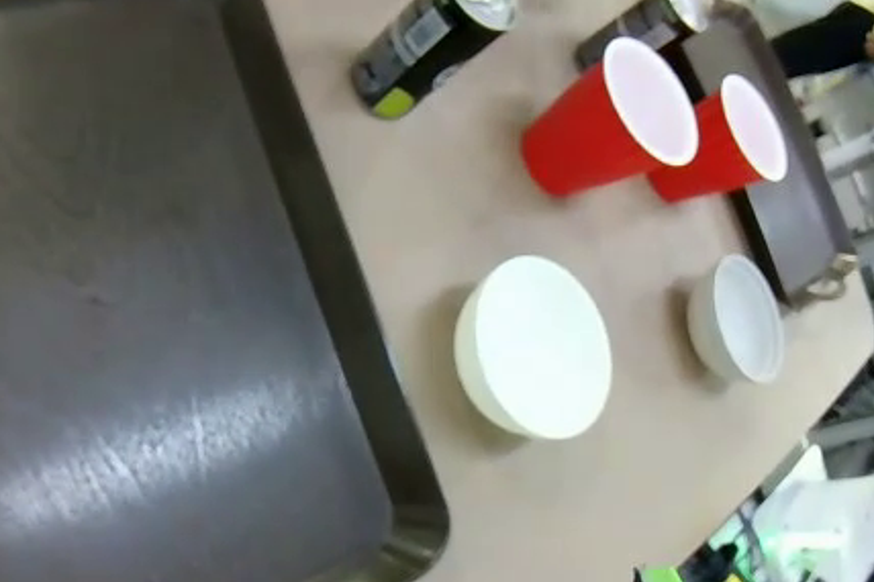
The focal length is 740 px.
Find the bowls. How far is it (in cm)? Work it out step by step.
Position in the image: (533, 346)
Edges: (532, 256), (532, 438)
Apparent size = 438 - 256 = 182 px
Actual size ≈ 11.4 cm
Distance from the camera = focal length * actual size / apparent size = 740 * 11.4 / 182 = 46.4 cm
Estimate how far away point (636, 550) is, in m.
0.49
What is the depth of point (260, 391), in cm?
38.0
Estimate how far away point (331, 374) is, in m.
0.41
